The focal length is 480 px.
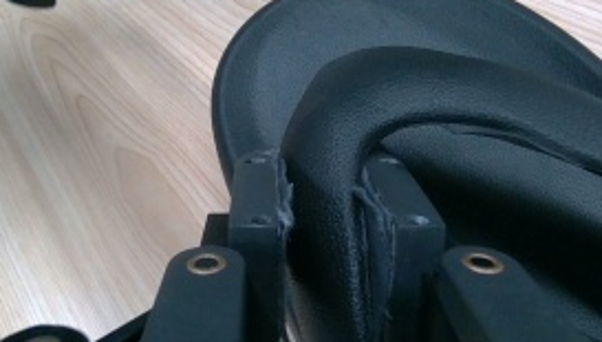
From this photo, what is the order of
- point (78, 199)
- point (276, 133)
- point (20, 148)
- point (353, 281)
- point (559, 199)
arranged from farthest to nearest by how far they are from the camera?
point (20, 148), point (78, 199), point (276, 133), point (559, 199), point (353, 281)

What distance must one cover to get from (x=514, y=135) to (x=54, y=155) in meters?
0.25

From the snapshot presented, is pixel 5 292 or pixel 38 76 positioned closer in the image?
pixel 5 292

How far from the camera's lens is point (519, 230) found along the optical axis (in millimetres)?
113

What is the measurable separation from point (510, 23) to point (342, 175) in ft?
0.33

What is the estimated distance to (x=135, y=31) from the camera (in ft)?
0.98

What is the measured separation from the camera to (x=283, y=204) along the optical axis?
0.278 ft

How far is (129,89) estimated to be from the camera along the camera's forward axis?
277 mm

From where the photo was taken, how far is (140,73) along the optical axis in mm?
280

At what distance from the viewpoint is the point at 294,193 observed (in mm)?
97

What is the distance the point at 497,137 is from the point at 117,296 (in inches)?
7.05

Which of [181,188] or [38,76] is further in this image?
[38,76]

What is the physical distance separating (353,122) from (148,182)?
6.55 inches

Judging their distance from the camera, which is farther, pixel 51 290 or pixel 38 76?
pixel 38 76

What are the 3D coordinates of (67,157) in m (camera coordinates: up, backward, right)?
(0.008, -0.268, -0.134)

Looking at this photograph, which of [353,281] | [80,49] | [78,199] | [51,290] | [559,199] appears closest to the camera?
[353,281]

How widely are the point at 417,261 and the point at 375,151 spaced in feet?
0.12

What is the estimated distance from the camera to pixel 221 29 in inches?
10.85

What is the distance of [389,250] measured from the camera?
0.251 ft

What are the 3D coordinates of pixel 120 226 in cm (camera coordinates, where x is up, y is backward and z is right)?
(-2.7, -23.5, -9.0)

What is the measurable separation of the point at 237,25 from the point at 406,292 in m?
0.23

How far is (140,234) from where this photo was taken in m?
0.23

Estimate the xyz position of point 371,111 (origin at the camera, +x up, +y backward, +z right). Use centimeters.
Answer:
(1.3, -10.5, 1.5)
